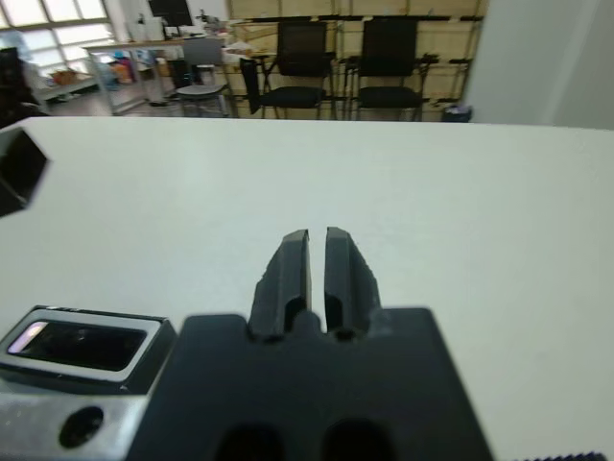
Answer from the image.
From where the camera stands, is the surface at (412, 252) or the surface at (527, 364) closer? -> The surface at (527, 364) is closer to the camera.
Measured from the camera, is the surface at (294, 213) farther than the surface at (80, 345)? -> Yep
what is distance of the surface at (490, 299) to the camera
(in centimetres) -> It's about 22.2 centimetres away.
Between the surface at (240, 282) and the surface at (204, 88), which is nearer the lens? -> the surface at (240, 282)
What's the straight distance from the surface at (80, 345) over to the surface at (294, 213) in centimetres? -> I get 22.2 centimetres.
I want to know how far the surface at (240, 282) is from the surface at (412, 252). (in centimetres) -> That's roughly 16.1 centimetres.
